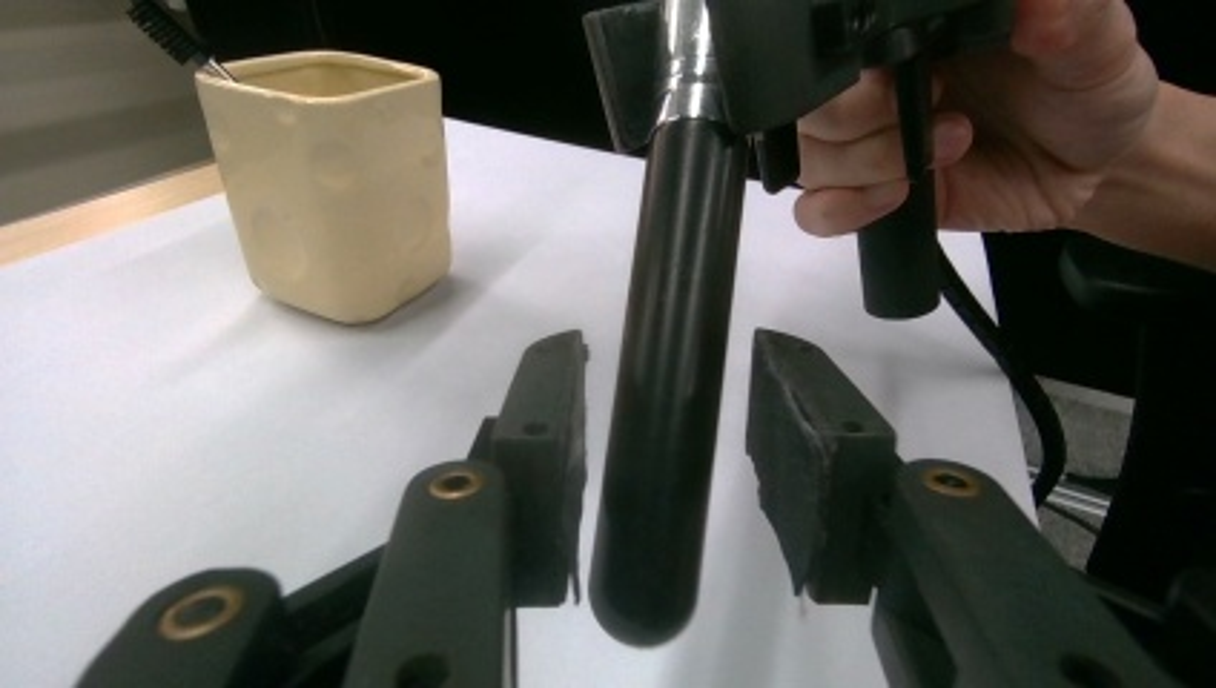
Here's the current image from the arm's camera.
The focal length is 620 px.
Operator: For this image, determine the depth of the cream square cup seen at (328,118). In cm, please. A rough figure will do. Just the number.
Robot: 24
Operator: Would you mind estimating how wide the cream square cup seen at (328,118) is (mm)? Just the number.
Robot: 95
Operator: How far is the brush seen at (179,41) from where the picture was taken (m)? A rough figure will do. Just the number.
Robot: 0.25
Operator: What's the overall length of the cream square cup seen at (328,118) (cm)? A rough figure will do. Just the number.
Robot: 13
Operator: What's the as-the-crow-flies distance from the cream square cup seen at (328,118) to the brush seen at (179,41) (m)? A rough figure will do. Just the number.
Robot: 0.07
